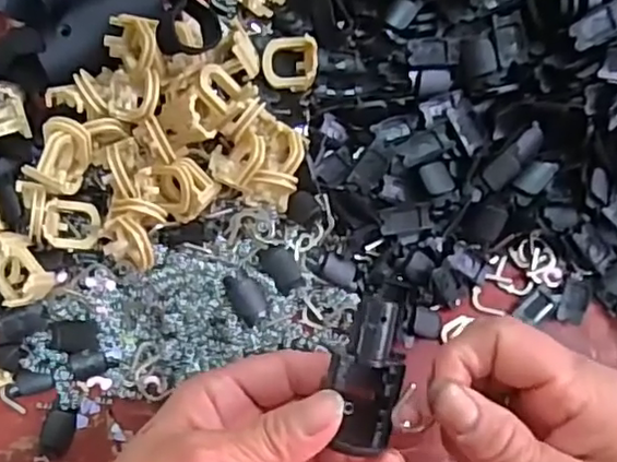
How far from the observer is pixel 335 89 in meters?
0.321

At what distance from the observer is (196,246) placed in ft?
0.947

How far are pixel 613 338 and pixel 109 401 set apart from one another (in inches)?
9.50

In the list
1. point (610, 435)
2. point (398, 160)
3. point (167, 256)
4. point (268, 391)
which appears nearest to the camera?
point (610, 435)

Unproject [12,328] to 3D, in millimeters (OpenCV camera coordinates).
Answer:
(-132, 43, 271)

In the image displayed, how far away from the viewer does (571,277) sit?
332 millimetres

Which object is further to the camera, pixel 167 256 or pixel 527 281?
pixel 527 281

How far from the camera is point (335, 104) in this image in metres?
0.320

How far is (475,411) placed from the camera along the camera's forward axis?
0.220m

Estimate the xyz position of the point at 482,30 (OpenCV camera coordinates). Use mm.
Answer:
(77, -90, 325)

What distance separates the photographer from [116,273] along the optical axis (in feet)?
0.923

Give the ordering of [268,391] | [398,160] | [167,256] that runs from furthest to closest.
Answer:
1. [398,160]
2. [167,256]
3. [268,391]

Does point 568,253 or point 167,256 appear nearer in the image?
point 167,256

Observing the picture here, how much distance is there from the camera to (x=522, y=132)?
12.55 inches

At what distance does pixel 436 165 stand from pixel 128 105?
0.143 metres

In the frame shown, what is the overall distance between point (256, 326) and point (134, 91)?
11.6 centimetres

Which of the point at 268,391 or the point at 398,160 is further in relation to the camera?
the point at 398,160

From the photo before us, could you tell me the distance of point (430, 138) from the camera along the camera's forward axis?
0.316m

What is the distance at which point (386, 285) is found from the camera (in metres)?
0.306

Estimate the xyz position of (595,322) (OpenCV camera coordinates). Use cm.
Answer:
(13.6, 4.6, 33.5)

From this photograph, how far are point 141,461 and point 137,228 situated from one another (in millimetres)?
101
